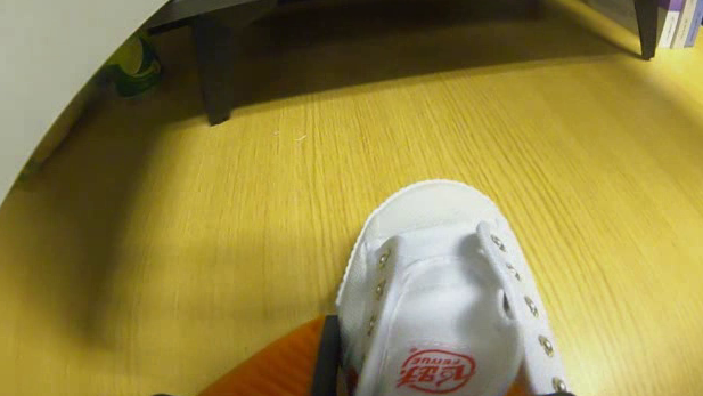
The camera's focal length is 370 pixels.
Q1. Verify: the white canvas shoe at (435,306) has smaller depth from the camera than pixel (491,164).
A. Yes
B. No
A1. A. Yes

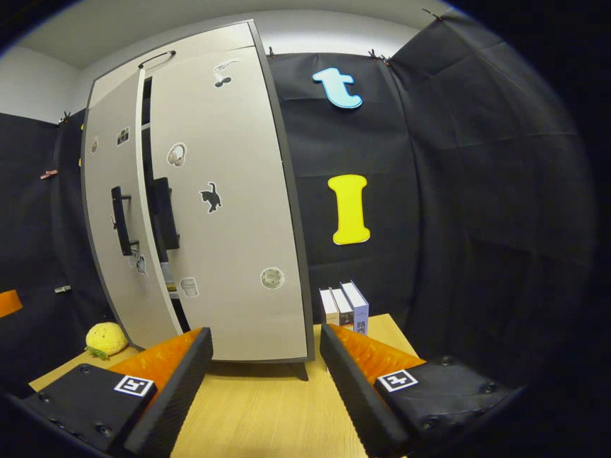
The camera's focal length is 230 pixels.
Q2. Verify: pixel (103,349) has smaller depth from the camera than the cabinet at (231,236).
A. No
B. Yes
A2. A. No

